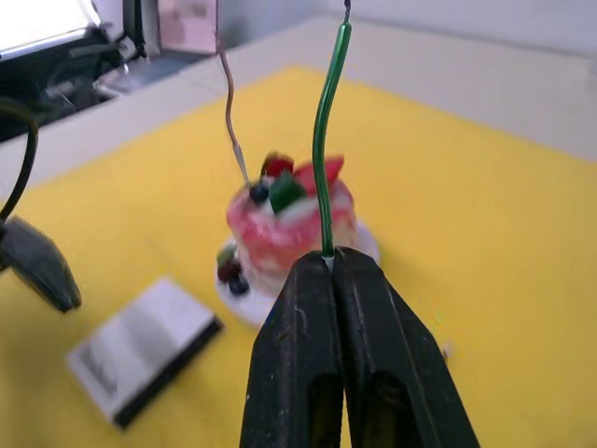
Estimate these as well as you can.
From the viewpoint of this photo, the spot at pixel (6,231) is 6.8in away.
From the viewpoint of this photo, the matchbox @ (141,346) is 9.2in away.
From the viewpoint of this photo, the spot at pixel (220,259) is 10.5in away.
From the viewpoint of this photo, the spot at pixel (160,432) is 8.0in away.
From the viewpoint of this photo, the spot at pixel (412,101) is 17.0in away.
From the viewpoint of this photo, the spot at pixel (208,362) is 9.0in away.
